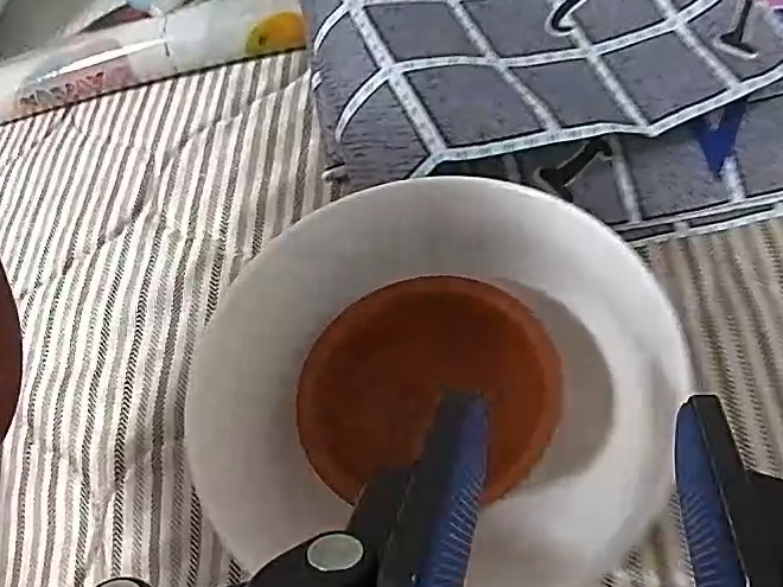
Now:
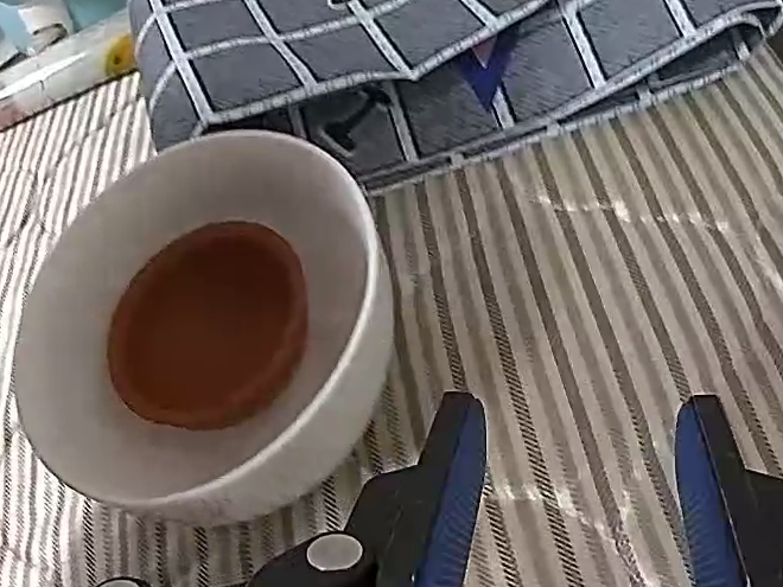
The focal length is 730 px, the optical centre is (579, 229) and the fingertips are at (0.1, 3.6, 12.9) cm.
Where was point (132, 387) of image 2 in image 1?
[323, 450]
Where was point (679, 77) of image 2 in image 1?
out of view
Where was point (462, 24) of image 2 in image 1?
[699, 81]
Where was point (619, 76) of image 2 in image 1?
out of view
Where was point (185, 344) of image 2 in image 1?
[387, 409]
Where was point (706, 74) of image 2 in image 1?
out of view
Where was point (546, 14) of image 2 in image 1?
[782, 85]
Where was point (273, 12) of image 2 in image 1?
[487, 28]
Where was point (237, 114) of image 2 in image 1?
[474, 153]
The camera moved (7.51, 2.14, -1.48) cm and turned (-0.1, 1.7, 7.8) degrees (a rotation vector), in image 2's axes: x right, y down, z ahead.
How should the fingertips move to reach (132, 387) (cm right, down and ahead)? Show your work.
Match in image 1: (323, 450)
Lens distortion: too large to triangulate
Depth by eye ~ 18.8 cm
Right of the camera ~ -13.6 cm
Down from the camera ~ 4.8 cm
From the fingertips = (right, down, depth) - fingertips = (-13.6, 4.8, 18.8) - (0.1, 3.6, 12.9) = (-13.7, 1.2, 5.9) cm
Between the fingers? no
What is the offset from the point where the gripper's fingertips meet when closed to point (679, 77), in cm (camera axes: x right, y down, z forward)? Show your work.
Match in image 1: out of view, so can't triangulate
Depth by eye ~ 28.5 cm
Right of the camera ~ 4.0 cm
Down from the camera ~ -6.1 cm
From the fingertips = (right, down, depth) - fingertips = (4.0, -6.1, 28.5) - (0.1, 3.6, 12.9) = (3.9, -9.7, 15.6) cm
Between the fingers? no
